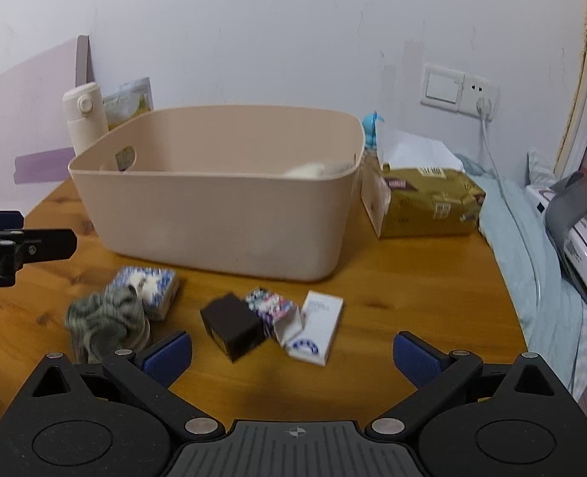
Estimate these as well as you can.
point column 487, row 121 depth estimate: 568mm.
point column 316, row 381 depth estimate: 222mm.
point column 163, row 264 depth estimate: 322mm.
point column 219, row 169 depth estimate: 443mm.
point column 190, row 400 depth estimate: 206mm.
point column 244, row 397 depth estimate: 210mm.
